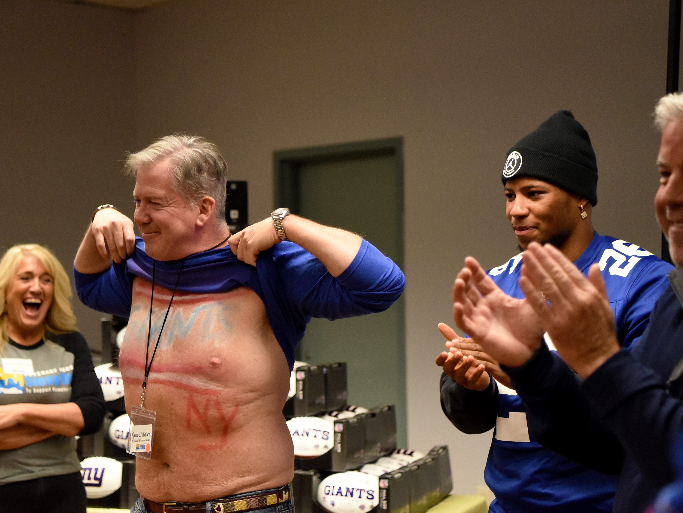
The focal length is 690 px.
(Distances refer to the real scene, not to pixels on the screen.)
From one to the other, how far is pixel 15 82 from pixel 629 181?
4582 mm

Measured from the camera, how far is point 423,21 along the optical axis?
181 inches

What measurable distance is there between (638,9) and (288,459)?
3322 mm

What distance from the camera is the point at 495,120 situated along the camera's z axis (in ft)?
14.1

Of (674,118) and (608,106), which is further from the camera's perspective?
(608,106)

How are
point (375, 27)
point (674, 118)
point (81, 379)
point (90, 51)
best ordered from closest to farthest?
point (674, 118)
point (81, 379)
point (375, 27)
point (90, 51)

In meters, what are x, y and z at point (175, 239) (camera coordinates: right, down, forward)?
(-0.43, -0.04, 1.77)

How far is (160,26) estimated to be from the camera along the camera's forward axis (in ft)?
19.8

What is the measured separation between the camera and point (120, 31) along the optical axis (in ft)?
20.0

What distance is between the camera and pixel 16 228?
17.8 ft

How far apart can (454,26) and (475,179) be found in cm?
101

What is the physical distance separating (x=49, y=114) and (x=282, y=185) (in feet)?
6.70

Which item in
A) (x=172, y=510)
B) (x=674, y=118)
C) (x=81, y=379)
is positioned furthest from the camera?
(x=81, y=379)

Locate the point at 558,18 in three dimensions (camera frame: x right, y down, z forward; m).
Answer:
(1.29, -1.41, 4.09)

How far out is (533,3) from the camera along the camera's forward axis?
4.17 meters

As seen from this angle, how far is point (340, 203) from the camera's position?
5.16m

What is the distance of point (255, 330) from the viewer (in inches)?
68.0

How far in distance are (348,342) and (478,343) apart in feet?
13.3

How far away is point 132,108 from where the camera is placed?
6215mm

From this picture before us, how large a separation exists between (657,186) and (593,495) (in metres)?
2.64

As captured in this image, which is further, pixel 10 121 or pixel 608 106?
pixel 10 121

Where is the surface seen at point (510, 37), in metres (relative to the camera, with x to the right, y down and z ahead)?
(1.04, -1.35, 4.25)

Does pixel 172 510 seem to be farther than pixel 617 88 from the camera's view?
No
